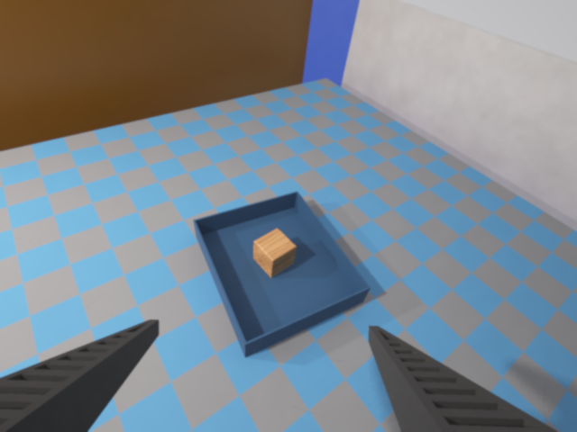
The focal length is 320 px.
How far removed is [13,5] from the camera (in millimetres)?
475

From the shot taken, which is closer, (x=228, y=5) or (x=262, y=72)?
(x=228, y=5)

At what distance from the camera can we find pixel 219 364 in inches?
12.14

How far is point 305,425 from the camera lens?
0.921ft

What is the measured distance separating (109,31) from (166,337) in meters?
0.548

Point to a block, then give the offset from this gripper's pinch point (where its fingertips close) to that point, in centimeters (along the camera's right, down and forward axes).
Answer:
(274, 252), offset (-0.4, -1.1, 21.6)

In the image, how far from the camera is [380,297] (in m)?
0.378

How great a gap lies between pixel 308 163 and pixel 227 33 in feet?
1.236

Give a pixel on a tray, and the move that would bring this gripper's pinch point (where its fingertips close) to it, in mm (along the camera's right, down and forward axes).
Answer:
(289, 287), offset (13, 32, 227)

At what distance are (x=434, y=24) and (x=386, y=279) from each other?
53.1 centimetres

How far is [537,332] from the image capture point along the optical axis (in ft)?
1.199

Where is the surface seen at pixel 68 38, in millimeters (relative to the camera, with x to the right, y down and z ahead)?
(-371, -301, 537)

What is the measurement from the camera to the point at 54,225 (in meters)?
0.405

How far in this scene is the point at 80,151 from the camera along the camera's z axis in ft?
1.679

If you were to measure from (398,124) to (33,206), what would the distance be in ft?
2.142

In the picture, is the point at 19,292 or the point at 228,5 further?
the point at 228,5

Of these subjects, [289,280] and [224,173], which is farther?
[224,173]

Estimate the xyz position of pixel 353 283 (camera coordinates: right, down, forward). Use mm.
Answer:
(77, 79, 373)

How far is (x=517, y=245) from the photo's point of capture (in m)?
0.460
